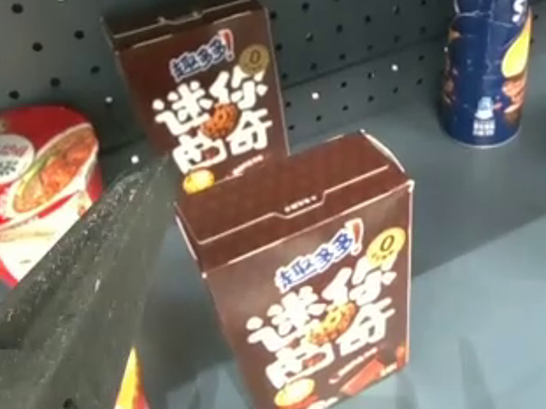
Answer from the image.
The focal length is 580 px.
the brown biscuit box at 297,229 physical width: 8.7 centimeters
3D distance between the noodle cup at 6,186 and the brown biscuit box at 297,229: 18.8 centimeters
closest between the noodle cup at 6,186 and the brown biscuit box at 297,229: The brown biscuit box
